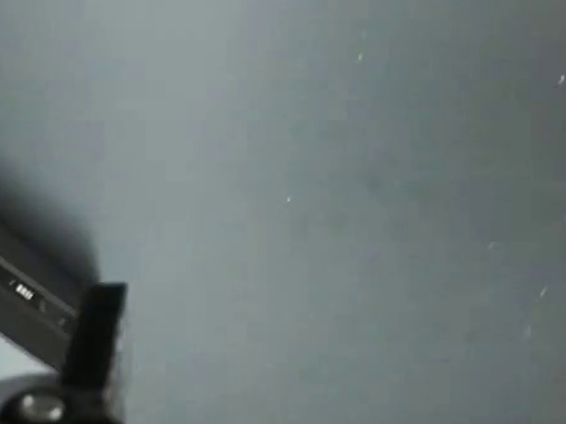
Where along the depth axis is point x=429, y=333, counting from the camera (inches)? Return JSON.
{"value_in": 25.2}
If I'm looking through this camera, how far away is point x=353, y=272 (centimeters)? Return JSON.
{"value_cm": 60.4}
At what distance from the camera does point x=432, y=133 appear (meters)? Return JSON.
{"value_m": 0.562}
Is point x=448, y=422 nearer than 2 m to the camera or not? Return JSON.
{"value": true}
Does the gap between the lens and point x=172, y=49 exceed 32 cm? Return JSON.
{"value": true}
